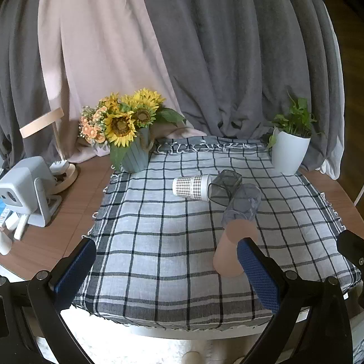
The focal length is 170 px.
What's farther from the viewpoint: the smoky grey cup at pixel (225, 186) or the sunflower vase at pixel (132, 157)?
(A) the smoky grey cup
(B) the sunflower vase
B
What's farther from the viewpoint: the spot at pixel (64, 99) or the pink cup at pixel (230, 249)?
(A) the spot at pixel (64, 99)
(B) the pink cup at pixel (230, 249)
A
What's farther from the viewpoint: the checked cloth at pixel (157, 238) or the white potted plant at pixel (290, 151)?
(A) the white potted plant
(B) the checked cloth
A
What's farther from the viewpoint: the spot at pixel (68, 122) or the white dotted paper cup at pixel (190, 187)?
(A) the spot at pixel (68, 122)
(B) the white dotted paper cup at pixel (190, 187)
A
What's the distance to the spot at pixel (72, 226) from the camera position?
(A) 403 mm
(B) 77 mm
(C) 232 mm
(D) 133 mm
A
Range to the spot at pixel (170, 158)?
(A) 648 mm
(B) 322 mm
A
